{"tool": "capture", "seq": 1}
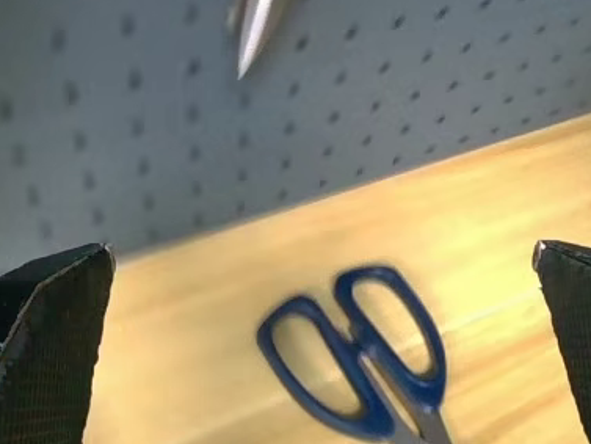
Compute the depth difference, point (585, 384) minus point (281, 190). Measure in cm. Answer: -24.1
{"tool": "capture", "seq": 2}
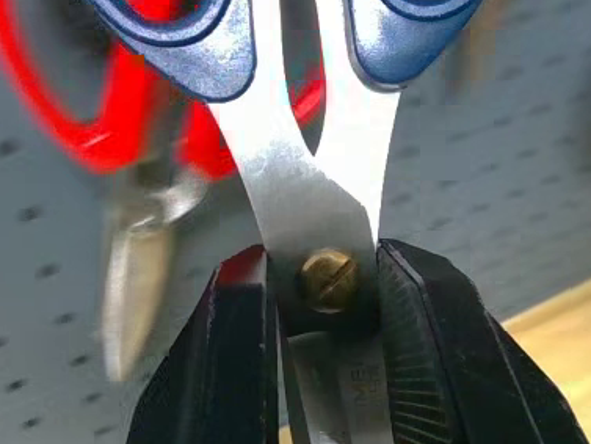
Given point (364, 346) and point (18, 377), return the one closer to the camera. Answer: point (364, 346)
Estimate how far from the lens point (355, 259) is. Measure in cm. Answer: 9.4
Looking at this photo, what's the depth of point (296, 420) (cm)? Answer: 10.2
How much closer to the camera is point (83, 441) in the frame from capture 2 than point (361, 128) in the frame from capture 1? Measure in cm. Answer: 5.1
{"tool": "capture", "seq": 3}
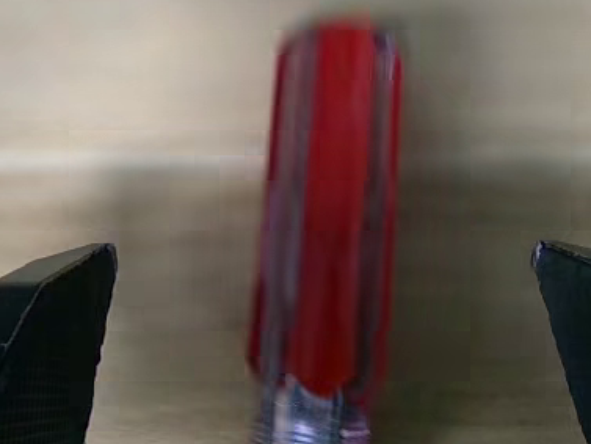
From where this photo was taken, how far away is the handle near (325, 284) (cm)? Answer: 10.0
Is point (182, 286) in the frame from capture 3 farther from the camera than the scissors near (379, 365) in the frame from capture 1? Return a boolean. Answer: False
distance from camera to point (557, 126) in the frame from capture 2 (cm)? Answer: 29.9
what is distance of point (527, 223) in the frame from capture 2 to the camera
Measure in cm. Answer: 34.0
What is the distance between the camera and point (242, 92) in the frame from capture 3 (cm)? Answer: 12.3
